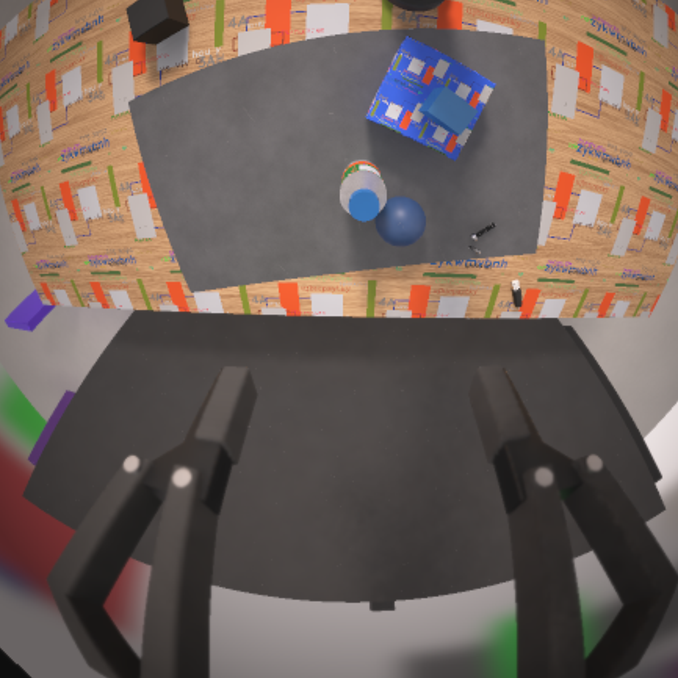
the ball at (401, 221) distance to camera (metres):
0.346
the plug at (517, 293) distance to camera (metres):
0.464
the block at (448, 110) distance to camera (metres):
0.227
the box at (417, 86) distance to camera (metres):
0.247
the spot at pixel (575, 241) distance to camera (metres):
0.403
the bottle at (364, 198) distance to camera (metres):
0.270
